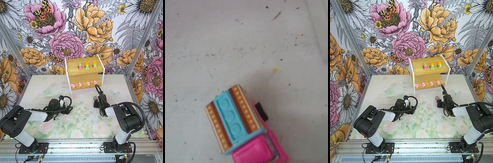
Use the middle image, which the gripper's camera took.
the point at 324,121 camera distance: 10.6 centimeters
the point at 183,66 minus the point at 266,86 depth: 3.1 centimeters
distance from camera to the loose pink truck located at 239,122: 8.8 centimeters
distance camera to the point at 241,99: 9.3 centimeters
proximity winner the point at 326,159 vs the point at 225,20: The point at 326,159
real distance the loose pink truck located at 239,122 to the point at 326,159: 5.8 centimeters
the point at 298,2 depth from viewpoint: 14.6 centimeters
